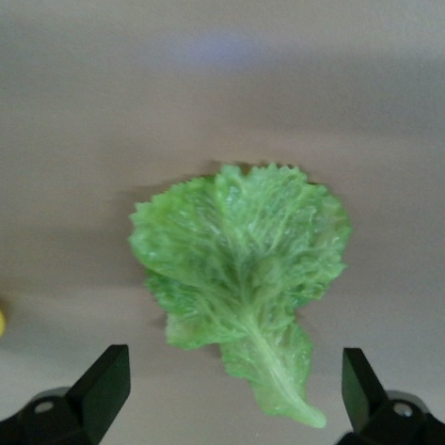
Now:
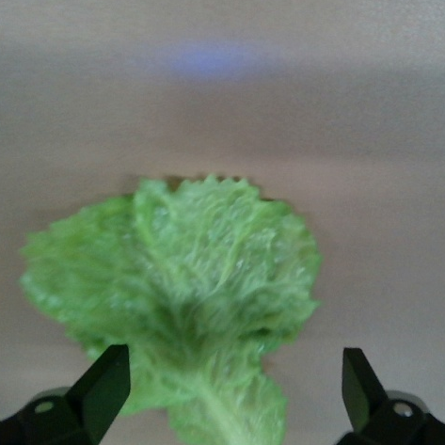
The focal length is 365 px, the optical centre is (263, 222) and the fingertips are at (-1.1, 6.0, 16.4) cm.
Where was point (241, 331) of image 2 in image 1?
[287, 285]
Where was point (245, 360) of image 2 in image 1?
[283, 310]
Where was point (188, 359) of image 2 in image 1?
[244, 305]
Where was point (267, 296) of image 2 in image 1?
[308, 258]
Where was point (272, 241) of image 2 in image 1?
[313, 216]
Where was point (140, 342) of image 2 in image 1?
[208, 290]
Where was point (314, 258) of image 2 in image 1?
[346, 229]
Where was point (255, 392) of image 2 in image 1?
[289, 336]
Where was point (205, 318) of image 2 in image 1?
[261, 273]
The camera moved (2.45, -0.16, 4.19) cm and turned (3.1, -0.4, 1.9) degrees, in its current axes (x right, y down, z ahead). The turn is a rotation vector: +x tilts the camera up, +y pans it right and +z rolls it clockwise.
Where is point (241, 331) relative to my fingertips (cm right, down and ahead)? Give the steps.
Same point in image 1: (287, 285)
Lens distortion: small
With the camera's turn undone = (287, 285) rotated by (-3.1, 0.4, -1.9) degrees = (292, 305)
Shift in x = 292 − 241 = 51 px
Pixels from centre = 292 − 263 = 29 px
Depth = (focal length × move right − pixels from centre × move ahead) / shift = (365 × 2.45 − 29 × 4.19) / 51 = (894.25 − 121.51) / 51 = 772.74 / 51 = 15.2 cm
Right of the camera = (x − centre x) × depth / focal length = (241 − 263) × 15.2 / 365 = -0.9 cm
Down from the camera = (y − centre y) × depth / focal length = (331 − 222) × 15.2 / 365 = 4.5 cm
Offset = (right, down, depth) − fingertips = (-0.9, 4.5, 15.2) − (-1.1, 6.0, 16.4) = (0.2, -1.5, -1.2) cm
Would the fingertips close on that exact spot? maybe
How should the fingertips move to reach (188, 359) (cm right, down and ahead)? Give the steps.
Same point in image 1: (244, 305)
Lens distortion: small
With the camera's turn undone = (244, 305) rotated by (-3.1, 0.4, -1.9) degrees = (249, 327)
Shift in x = 249 − 188 = 61 px
Pixels from centre = 249 − 263 = -14 px
Depth = (focal length × move right − pixels from centre × move ahead) / shift = (365 × 2.45 − (-14) × 4.19) / 61 = (894.25 − (-58.66)) / 61 = 952.91 / 61 = 15.6 cm
Right of the camera = (x − centre x) × depth / focal length = (188 − 263) × 15.6 / 365 = -3.2 cm
Down from the camera = (y − centre y) × depth / focal length = (359 − 222) × 15.6 / 365 = 5.9 cm
Offset = (right, down, depth) − fingertips = (-3.2, 5.9, 15.6) − (-1.1, 6.0, 16.4) = (-2.1, -0.1, -0.8) cm
Would the fingertips close on that exact spot? maybe
